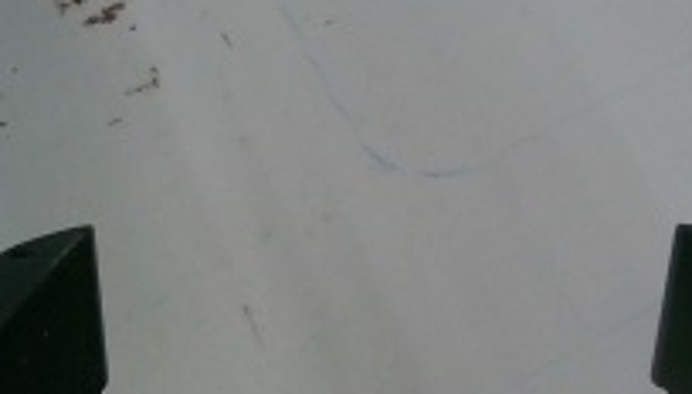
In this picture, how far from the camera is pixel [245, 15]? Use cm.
28 cm, roughly.
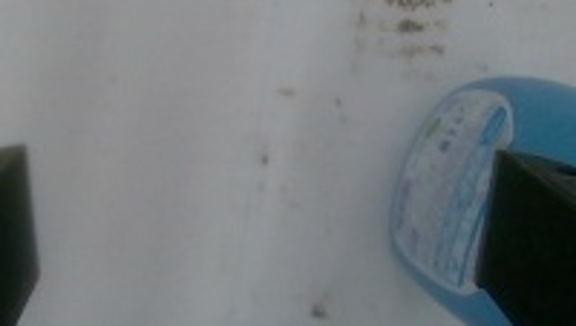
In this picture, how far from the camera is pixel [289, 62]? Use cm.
28 cm, roughly.
